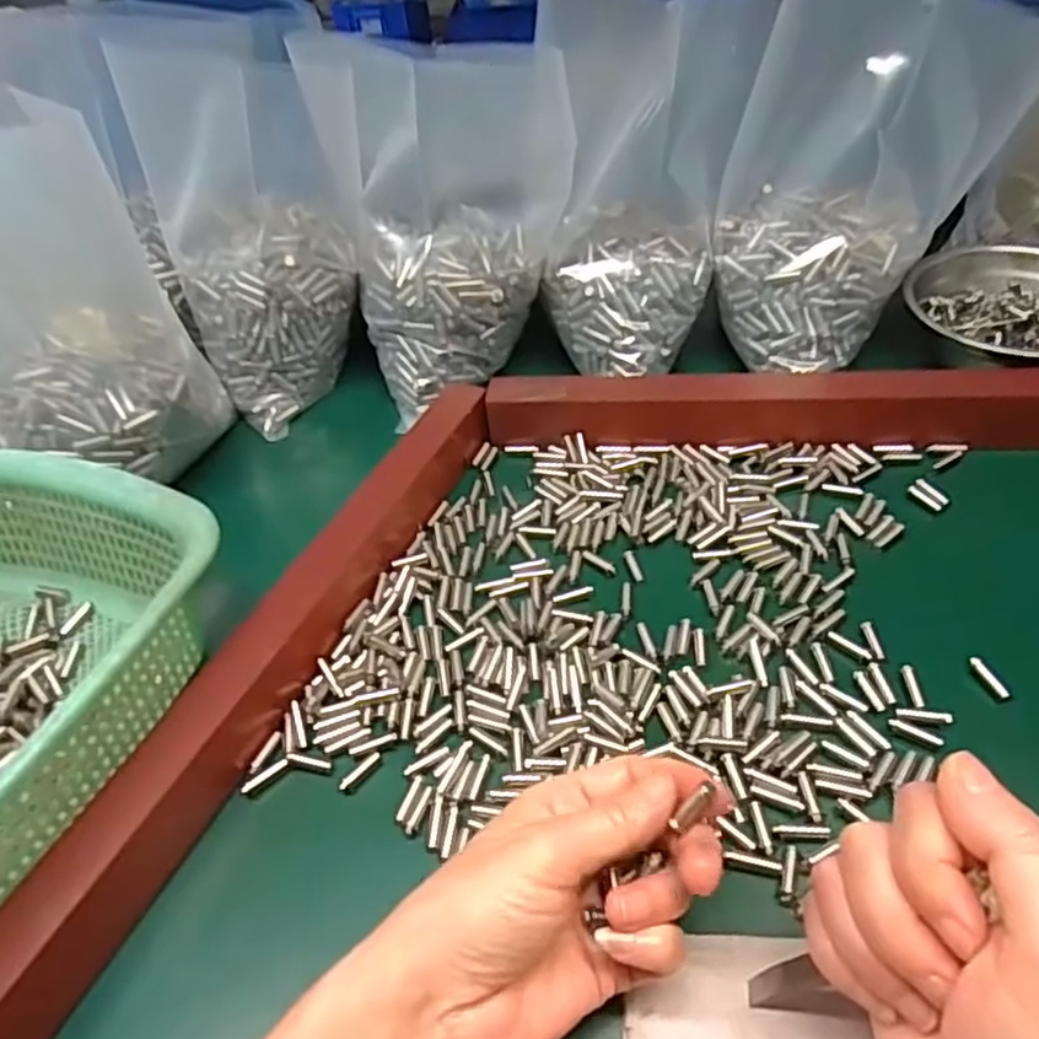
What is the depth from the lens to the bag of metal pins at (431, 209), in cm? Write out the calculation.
Opposite edges: (292, 33), (406, 431)
Physical size across the view ≈ 26.0 cm
Size in pixels = √((406 − 292)² + (431 − 33)²) = 414 px
Focal length ≈ 790 px
Depth = focal length × physical size ÷ size in pixels = 790 × 26.0 ÷ 414 = 49.6 cm
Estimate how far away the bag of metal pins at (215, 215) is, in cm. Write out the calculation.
Opposite edges: (134, 45), (275, 440)
Physical size across the view ≈ 27.0 cm
Size in pixels = √((275 − 134)² + (440 − 45)²) = 419 px
Depth = focal length × physical size ÷ size in pixels = 790 × 27.0 ÷ 419 = 50.9 cm
